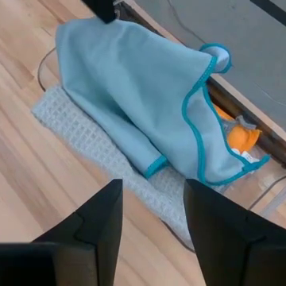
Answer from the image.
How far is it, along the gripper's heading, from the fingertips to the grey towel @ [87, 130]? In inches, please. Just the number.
5.4
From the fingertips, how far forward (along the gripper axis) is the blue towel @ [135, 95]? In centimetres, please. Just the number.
17.8
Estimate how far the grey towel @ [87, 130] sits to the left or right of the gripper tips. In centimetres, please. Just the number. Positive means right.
-5.4
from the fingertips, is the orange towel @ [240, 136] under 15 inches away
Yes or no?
Yes
